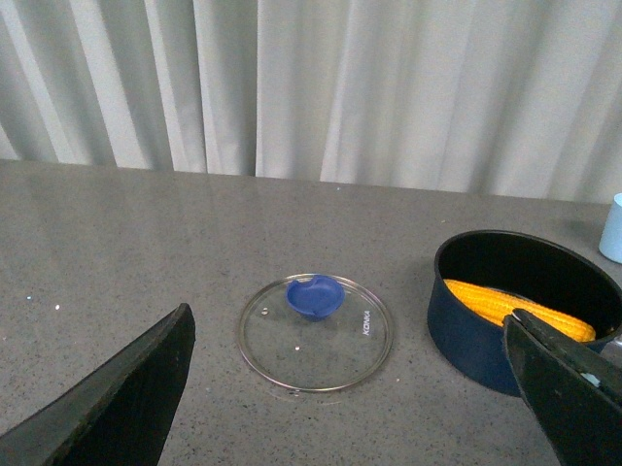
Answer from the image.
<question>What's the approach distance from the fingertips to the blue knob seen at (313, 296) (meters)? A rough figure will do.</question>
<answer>The remaining forward travel before the fingers are even with the blue knob seen at (313, 296) is 0.24 meters.</answer>
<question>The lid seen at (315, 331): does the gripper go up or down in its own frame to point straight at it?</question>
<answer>In the end effector's frame, pointing straight at the lid seen at (315, 331) requires the gripper to move down.</answer>
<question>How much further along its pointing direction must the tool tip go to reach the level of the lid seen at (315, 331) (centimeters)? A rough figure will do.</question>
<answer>Only counting the approach direction, the lid seen at (315, 331) is forward of the fingertip plane by 24 centimeters.</answer>
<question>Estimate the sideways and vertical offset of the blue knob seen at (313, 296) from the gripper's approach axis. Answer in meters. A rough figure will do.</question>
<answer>To center the blue knob seen at (313, 296) on the tool axis, the gripper moves 0.01 meters left and 0.18 meters down.</answer>
